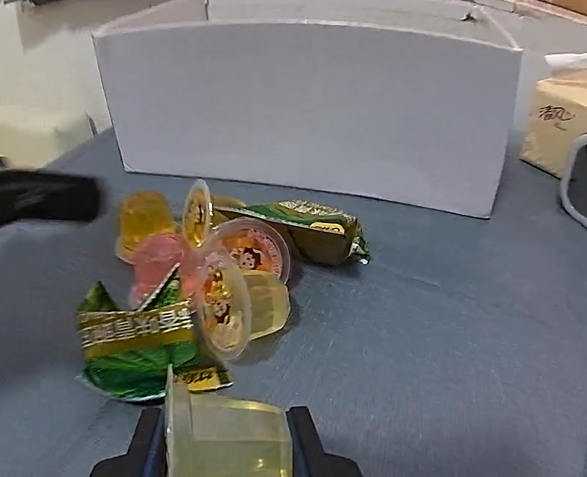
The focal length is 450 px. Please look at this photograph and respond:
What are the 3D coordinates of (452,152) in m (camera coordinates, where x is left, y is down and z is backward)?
(-0.101, -0.056, -0.272)

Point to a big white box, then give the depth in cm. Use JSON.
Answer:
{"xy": [307, 107], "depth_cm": 28.0}

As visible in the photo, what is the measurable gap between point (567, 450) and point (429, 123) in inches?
7.70

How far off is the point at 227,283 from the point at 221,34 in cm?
16.3

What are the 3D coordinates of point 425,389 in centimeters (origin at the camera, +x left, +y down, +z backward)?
(-6.0, 6.5, -18.8)

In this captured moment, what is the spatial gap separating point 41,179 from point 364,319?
0.523ft

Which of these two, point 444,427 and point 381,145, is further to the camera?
point 381,145

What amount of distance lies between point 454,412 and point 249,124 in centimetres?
21.6

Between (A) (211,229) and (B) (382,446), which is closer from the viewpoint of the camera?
(B) (382,446)

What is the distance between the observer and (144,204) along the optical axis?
0.841 feet

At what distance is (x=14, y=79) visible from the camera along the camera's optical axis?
888mm

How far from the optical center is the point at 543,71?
0.45 m

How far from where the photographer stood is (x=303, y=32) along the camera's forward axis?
0.822ft

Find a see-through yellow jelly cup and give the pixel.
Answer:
(230, 464)

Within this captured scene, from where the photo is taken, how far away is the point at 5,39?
82.4 cm

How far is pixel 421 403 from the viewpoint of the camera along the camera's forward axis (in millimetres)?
182

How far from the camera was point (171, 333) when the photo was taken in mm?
178

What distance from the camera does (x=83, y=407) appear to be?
176 mm

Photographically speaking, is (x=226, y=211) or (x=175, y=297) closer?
(x=175, y=297)
